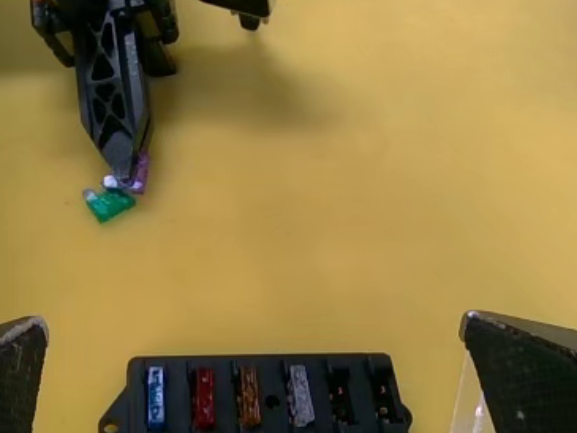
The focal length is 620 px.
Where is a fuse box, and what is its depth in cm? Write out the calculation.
Position in the image: (266, 429)
Edges: (98, 430), (411, 424)
Size in pixels = √((411 - 98)² + (430 - 424)²) = 313 px
Real size ≈ 9.9 cm
Depth = focal length × real size / size in pixels = 620 × 9.9 / 313 = 19.6 cm
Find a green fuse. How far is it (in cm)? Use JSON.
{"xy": [109, 204], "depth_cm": 25.0}
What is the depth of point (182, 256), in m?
0.246
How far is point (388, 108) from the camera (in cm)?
30.3
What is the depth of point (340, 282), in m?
0.250
